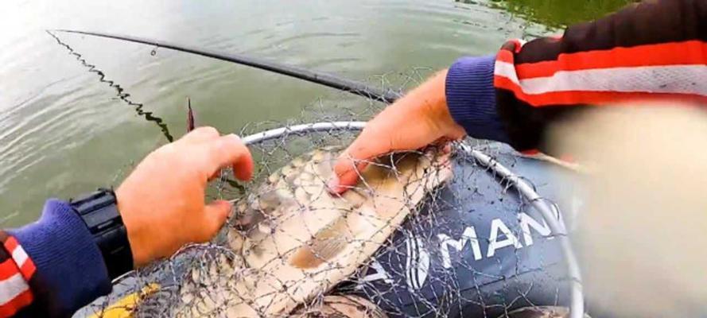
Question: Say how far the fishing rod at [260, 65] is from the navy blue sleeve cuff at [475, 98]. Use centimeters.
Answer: The real-world distance between the fishing rod at [260, 65] and the navy blue sleeve cuff at [475, 98] is approximately 121.5 cm.

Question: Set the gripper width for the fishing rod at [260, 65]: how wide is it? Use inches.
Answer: The span of the fishing rod at [260, 65] from edge to edge is 0.7 in.

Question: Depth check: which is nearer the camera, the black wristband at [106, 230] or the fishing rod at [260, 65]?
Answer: Of the black wristband at [106, 230] and the fishing rod at [260, 65], the lower depth value goes to the black wristband.

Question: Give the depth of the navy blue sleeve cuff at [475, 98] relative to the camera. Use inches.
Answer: Looking through the camera, the navy blue sleeve cuff at [475, 98] is about 40.9 in away.

